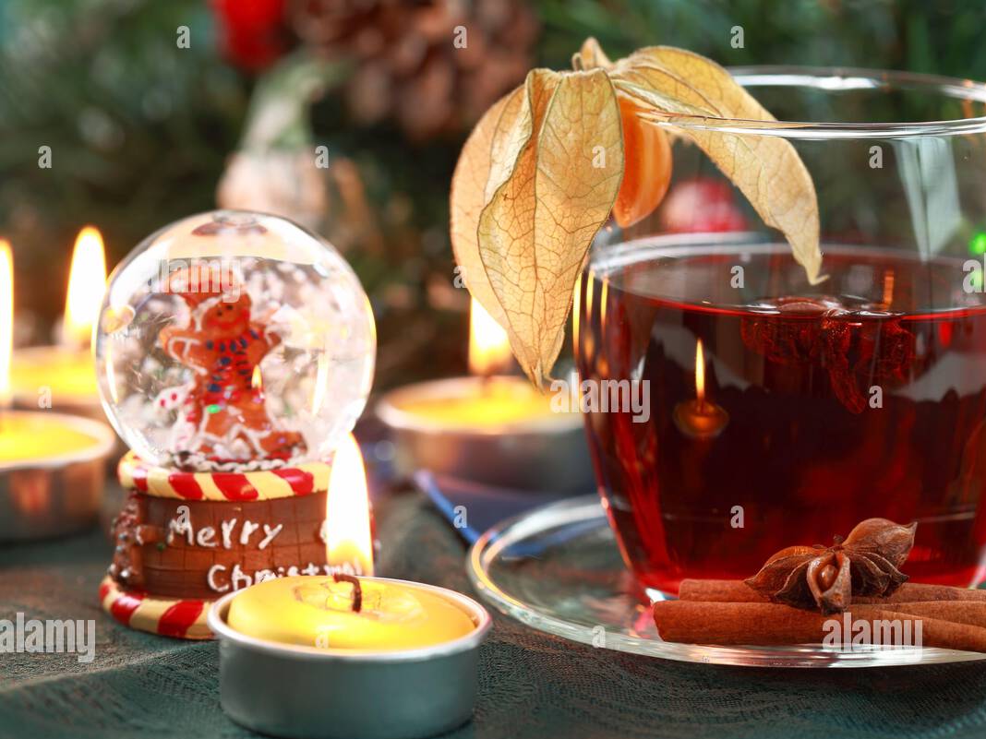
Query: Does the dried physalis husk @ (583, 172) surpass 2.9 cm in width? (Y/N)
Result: Y.
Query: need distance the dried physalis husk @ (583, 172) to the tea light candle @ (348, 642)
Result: Best guess: 8.4 cm.
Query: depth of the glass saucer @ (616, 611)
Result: Depth: 39.6 cm.
